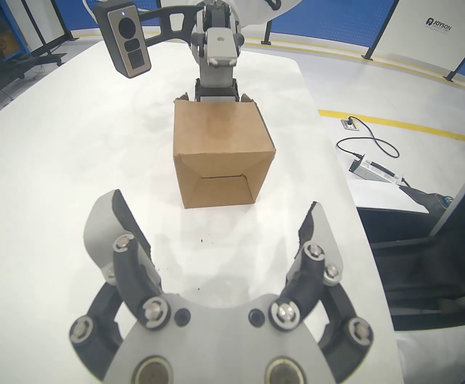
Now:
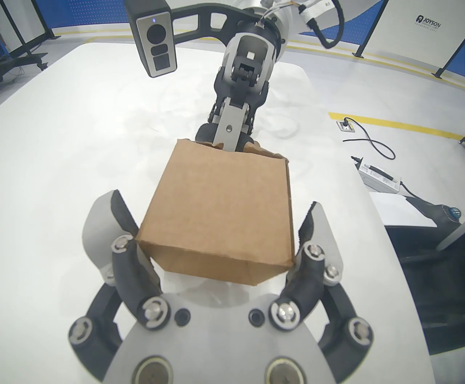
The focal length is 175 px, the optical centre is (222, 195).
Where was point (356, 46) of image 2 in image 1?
[366, 48]
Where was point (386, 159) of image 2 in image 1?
[390, 157]
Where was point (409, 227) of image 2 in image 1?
[399, 212]
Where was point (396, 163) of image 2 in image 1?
[400, 161]
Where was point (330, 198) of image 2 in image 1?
[299, 157]
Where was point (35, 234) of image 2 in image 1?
[63, 169]
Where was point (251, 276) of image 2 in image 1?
[214, 180]
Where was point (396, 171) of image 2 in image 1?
[399, 168]
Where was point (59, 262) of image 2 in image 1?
[80, 186]
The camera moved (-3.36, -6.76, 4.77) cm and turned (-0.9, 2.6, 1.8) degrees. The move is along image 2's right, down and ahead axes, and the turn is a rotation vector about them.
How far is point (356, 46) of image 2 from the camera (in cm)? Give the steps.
Same point in image 1: (366, 48)
Lens distortion: too large to triangulate
Estimated depth ≈ 225.1 cm
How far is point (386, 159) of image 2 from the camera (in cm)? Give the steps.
Same point in image 1: (390, 157)
Lens distortion: too large to triangulate
Estimated depth ≈ 114.5 cm
